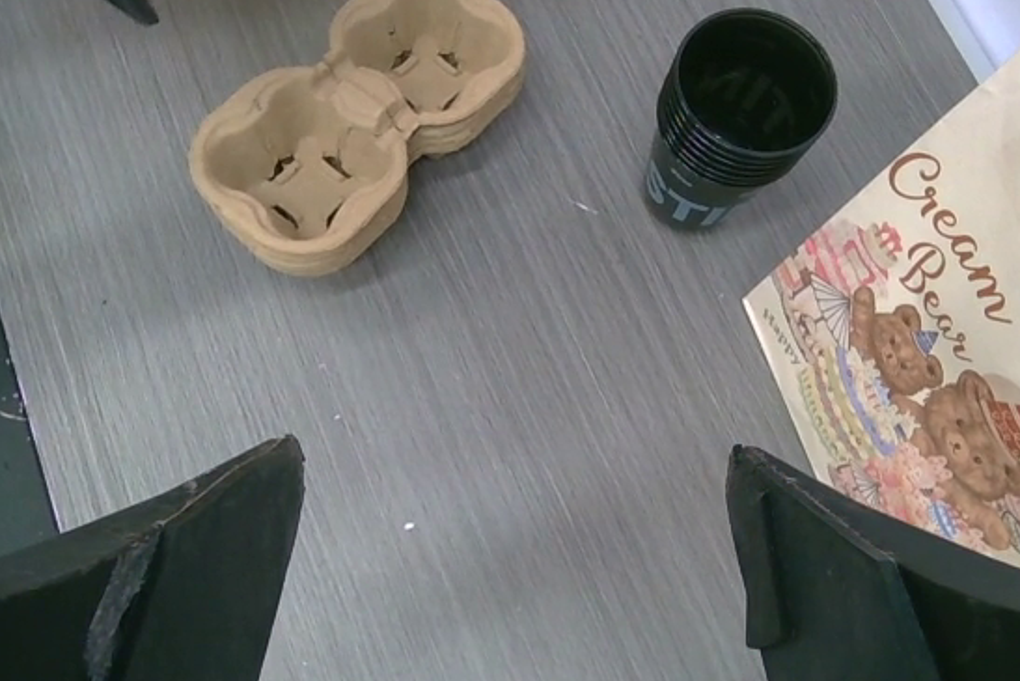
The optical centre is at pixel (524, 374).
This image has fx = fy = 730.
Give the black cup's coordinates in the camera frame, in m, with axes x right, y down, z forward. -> (0.138, -0.169, 0.447)
